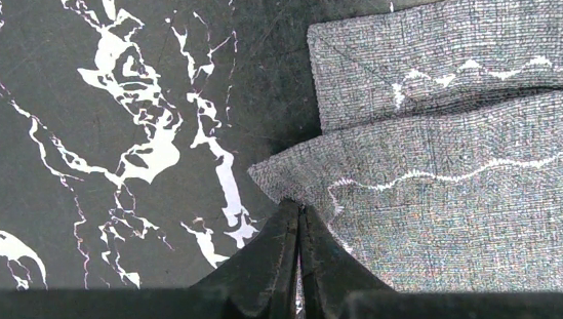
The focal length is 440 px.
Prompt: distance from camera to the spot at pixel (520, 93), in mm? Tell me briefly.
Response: Close to 123 mm.

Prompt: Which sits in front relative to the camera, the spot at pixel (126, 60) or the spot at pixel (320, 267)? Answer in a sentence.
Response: The nearer one is the spot at pixel (320, 267).

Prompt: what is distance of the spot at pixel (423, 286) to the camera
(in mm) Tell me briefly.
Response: 157 mm or so.

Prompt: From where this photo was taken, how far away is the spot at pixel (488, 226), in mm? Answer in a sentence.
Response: The camera is 142 mm from the spot at pixel (488, 226).

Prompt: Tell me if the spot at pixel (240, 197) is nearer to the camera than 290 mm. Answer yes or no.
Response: yes

